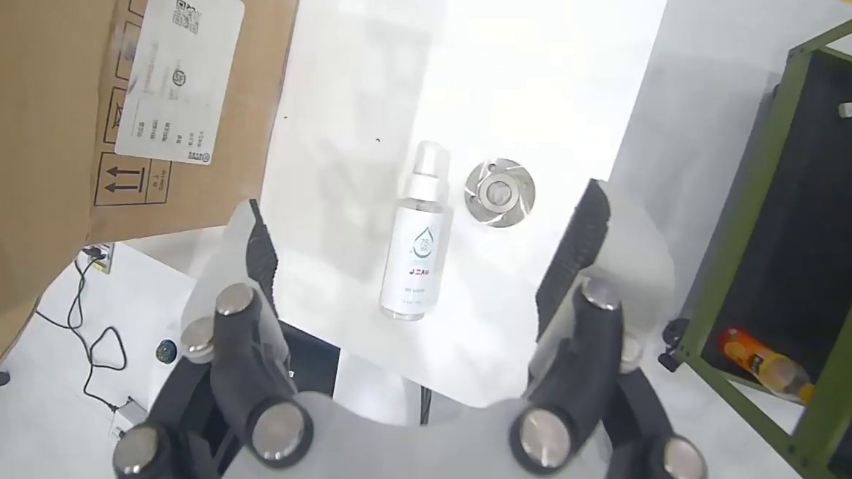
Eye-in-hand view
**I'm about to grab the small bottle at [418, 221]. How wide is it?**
I'd estimate 1.5 inches.

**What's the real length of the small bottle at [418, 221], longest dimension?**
It's 5.6 inches long.

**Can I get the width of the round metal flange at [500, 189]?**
About 2.3 inches, judging by the image.

